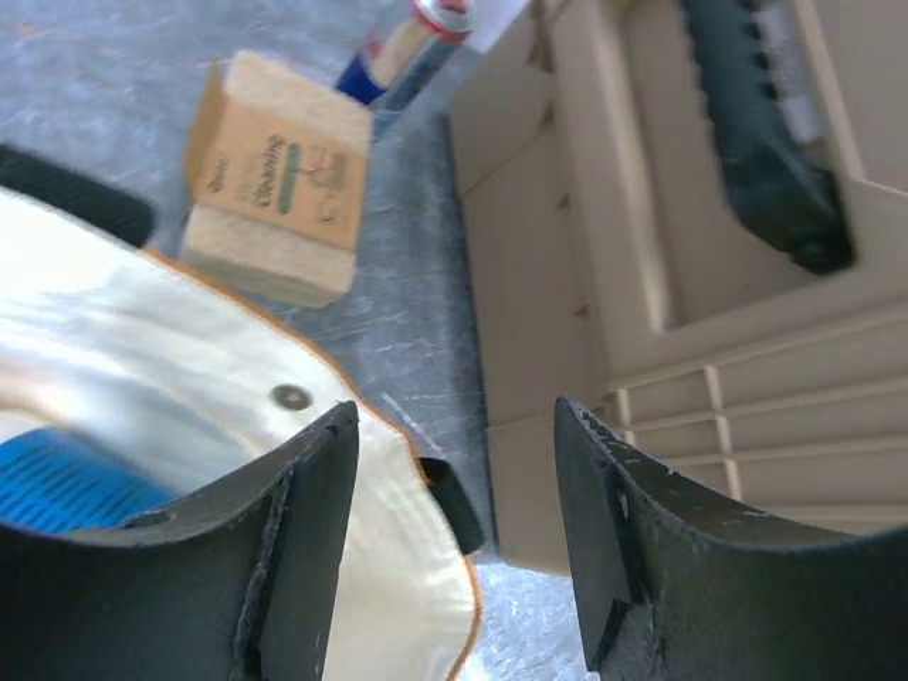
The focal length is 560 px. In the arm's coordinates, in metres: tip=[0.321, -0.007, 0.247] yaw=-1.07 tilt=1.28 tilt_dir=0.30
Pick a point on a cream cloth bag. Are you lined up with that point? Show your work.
Cream cloth bag: at (144, 358)
Going straight down, the gripper lands at: (242, 488)
Error right in the picture ≈ -0.071 m
Error up in the picture ≈ 0.022 m
Picture right, in the arm's axes = (cos(yaw), sin(yaw)) = (cos(-1.07), sin(-1.07)) = (0.480, -0.877)
Picture up, in the arm's axes = (-sin(yaw), cos(yaw)) = (0.877, 0.480)
Move = error right × picture right + error up × picture up = -0.071 × (0.480, -0.877) + 0.022 × (0.877, 0.480) = (-0.015, 0.073) m
Goal = tip + move = (0.321, -0.007) + (-0.015, 0.073) = (0.306, 0.066) m
Distance to move = √((-0.015)² + 0.073²) = 0.075 m
Lined up (within 0.02 m)? 0.075 ≥ 0.02, so no
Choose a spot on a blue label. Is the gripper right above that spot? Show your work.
Blue label: at (61, 485)
Going straight down, the gripper lands at: (242, 488)
Error right in the picture ≈ -0.086 m
Error up in the picture ≈ -0.014 m
Picture right, in the arm's axes = (cos(yaw), sin(yaw)) = (cos(-1.07), sin(-1.07)) = (0.480, -0.877)
Picture up, in the arm's axes = (-sin(yaw), cos(yaw)) = (0.877, 0.480)
Move = error right × picture right + error up × picture up = -0.086 × (0.480, -0.877) + (-0.014) × (0.877, 0.480) = (-0.054, 0.069) m
Goal = tip + move = (0.321, -0.007) + (-0.054, 0.069) = (0.267, 0.062) m
Distance to move = √((-0.054)² + 0.069²) = 0.088 m
Lined up (within 0.02 m)? 0.088 ≥ 0.02, so no
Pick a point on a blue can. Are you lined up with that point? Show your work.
Blue can: at (417, 34)
Going straight down, the gripper lands at: (242, 488)
Error right in the picture ≈ 0.043 m
Error up in the picture ≈ 0.275 m
Picture right, in the arm's axes = (cos(yaw), sin(yaw)) = (cos(-1.07), sin(-1.07)) = (0.480, -0.877)
Picture up, in the arm's axes = (-sin(yaw), cos(yaw)) = (0.877, 0.480)
Move = error right × picture right + error up × picture up = 0.043 × (0.480, -0.877) + 0.275 × (0.877, 0.480) = (0.262, 0.094) m
Goal = tip + move = (0.321, -0.007) + (0.262, 0.094) = (0.583, 0.087) m
Distance to move = √(0.262² + 0.094²) = 0.278 m
Lined up (within 0.02 m)? 0.278 ≥ 0.02, so no
